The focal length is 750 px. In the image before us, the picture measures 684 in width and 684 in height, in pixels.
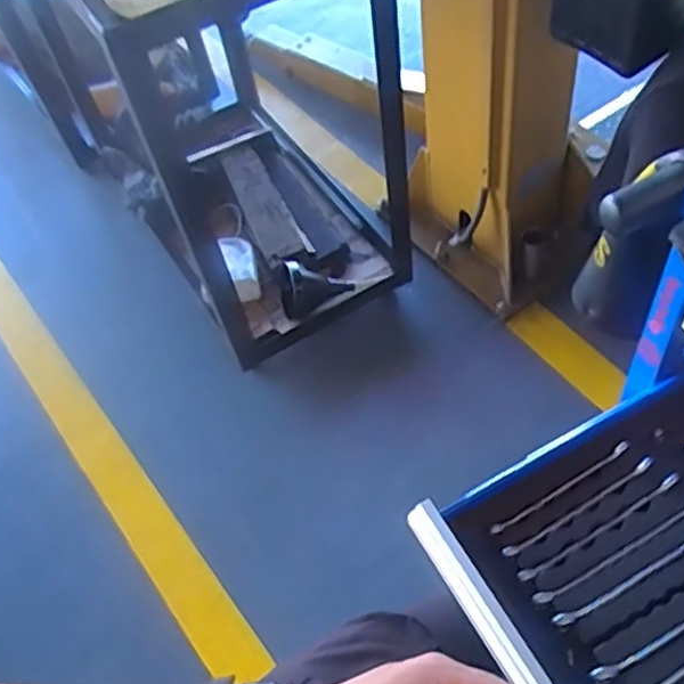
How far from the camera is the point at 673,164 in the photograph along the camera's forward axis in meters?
0.681

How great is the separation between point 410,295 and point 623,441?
4.024ft

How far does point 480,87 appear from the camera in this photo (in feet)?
6.011

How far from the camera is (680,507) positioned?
1.997 ft

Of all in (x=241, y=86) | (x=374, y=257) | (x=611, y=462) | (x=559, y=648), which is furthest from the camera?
(x=241, y=86)

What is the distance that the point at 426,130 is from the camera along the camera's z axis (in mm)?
1968

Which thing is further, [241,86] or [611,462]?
[241,86]

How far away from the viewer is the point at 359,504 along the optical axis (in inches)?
64.97

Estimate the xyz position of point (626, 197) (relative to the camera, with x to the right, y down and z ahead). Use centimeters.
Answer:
(25.4, -12.7, 65.9)

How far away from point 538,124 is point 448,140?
13.23 inches

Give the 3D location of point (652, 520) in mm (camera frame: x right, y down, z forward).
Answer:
(265, 152, 606)

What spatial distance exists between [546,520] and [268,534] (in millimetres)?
1120

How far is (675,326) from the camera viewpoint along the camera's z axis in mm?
628

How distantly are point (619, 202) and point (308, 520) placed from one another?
116.6 cm

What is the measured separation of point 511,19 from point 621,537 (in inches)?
45.52

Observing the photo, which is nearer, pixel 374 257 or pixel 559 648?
pixel 559 648

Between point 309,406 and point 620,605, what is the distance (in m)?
1.219

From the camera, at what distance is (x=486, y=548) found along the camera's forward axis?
610mm

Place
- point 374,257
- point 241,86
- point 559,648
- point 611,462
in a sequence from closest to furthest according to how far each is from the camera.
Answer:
1. point 559,648
2. point 611,462
3. point 374,257
4. point 241,86

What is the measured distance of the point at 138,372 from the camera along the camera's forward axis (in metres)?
1.791

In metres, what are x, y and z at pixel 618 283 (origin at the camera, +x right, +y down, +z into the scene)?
(0.325, -0.068, 0.862)

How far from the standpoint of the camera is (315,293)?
1.806m

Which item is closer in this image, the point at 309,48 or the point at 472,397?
the point at 472,397
